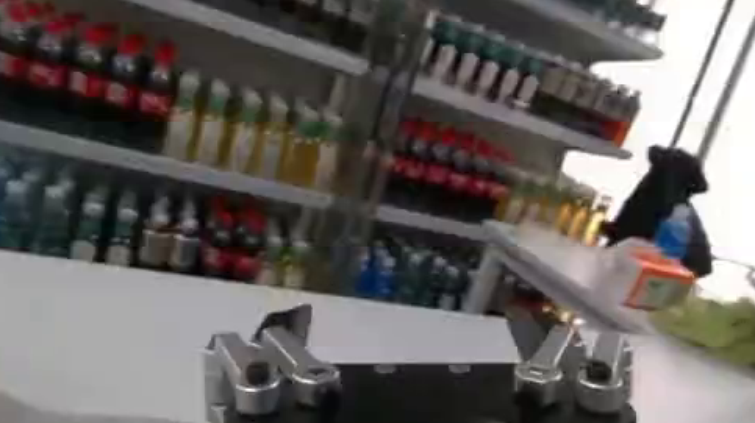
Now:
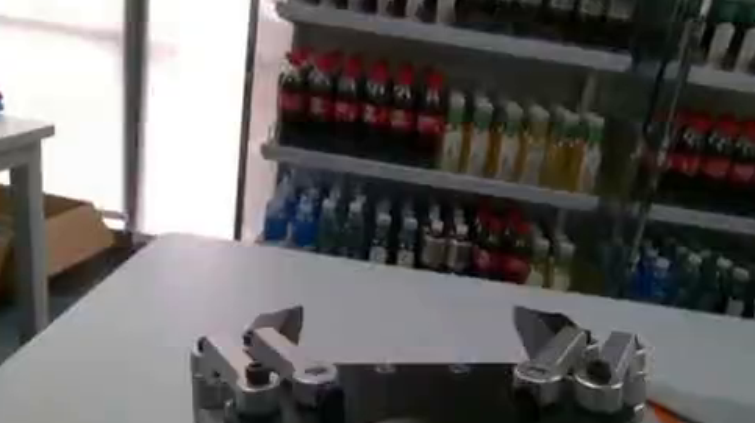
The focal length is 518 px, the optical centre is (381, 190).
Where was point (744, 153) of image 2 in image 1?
[459, 164]
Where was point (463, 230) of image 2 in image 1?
[191, 224]
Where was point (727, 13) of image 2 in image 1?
[450, 35]
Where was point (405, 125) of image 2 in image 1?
[123, 102]
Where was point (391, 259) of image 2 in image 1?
[100, 257]
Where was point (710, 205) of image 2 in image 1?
[430, 208]
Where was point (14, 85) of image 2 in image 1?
out of view
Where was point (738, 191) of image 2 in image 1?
[452, 197]
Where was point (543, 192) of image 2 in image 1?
[280, 188]
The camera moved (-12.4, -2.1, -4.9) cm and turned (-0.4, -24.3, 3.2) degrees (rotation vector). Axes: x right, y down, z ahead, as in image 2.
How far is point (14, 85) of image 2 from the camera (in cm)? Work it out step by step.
Same point in image 1: out of view, so can't triangulate
Estimated depth ≈ 204.2 cm
